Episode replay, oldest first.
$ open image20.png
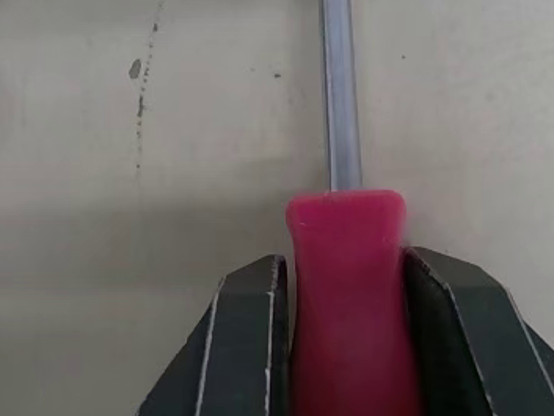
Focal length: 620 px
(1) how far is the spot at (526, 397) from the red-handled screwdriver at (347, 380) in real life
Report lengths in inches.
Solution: My estimate is 1.0 inches.
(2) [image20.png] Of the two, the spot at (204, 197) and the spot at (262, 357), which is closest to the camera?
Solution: Looks like the spot at (262, 357).
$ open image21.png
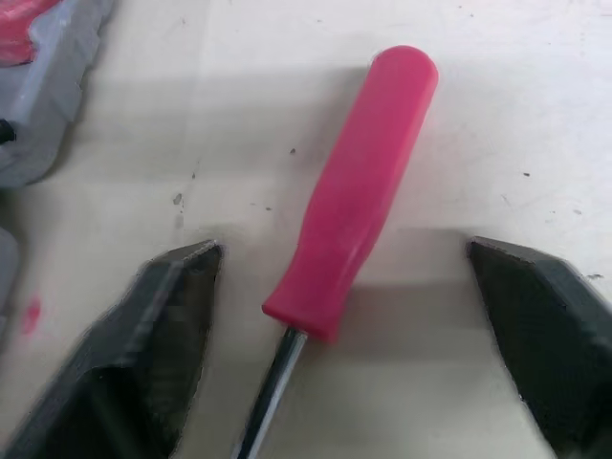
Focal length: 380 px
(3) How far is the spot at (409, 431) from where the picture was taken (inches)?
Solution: It's roughly 3.2 inches from the lens.
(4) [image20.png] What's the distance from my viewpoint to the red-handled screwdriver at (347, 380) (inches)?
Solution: About 3.2 inches from the camera.
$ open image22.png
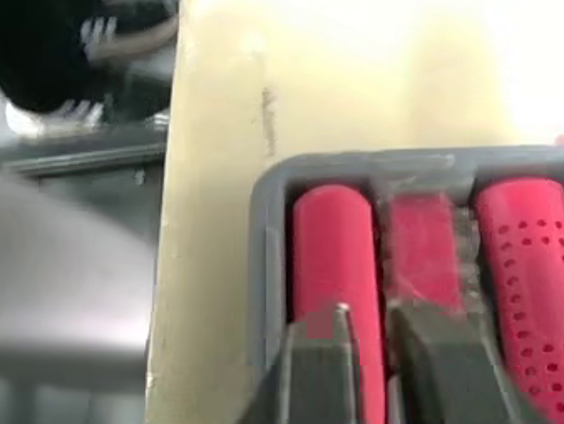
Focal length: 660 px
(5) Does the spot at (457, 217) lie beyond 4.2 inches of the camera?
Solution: Yes.
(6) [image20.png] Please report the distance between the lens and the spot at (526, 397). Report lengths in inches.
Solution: Roughly 2.4 inches from the viewpoint.
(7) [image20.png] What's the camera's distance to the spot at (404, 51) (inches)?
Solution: Looks like 4.3 inches.
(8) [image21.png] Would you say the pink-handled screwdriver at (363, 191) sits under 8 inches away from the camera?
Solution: Yes.
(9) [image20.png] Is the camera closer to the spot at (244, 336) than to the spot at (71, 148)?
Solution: Yes.
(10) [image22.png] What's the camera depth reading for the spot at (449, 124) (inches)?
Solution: Somewhere near 7.6 inches.
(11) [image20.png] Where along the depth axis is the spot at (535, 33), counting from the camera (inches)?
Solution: Roughly 4.2 inches.
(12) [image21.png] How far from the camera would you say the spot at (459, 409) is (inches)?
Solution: The camera is 3.3 inches from the spot at (459, 409).
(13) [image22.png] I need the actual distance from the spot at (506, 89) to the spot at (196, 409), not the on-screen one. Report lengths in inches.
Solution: Roughly 5.0 inches.
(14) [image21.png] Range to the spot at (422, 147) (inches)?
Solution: Estimated at 4.4 inches.
